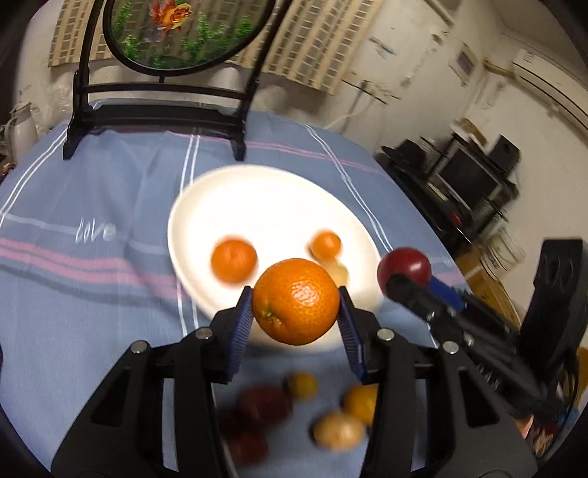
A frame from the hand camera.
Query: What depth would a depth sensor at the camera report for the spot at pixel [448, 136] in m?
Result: 1.320m.
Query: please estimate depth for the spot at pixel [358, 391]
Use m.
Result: 0.159m.
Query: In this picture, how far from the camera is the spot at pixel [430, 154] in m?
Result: 1.246m.
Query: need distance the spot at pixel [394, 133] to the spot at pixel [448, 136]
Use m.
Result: 0.562m.
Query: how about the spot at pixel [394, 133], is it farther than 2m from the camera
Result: No.
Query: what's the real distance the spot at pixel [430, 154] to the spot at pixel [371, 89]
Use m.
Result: 0.602m.
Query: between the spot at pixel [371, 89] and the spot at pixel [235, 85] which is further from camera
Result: The spot at pixel [371, 89].
